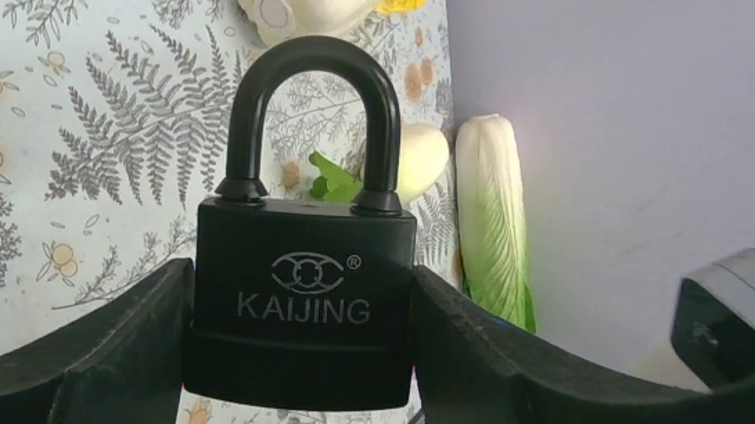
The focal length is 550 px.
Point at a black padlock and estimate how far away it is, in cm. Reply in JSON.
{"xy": [298, 326], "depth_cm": 12.7}
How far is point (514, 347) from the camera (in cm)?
8.9
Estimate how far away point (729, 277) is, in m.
0.153
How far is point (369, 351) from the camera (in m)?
0.128
